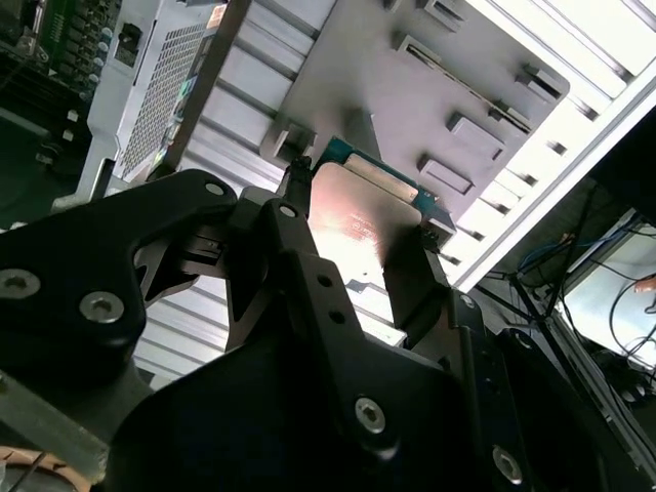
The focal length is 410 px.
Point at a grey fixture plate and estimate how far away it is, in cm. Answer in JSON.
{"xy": [354, 69], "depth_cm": 35.9}
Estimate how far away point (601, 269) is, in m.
1.330
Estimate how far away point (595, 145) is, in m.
0.401
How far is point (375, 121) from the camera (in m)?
0.383
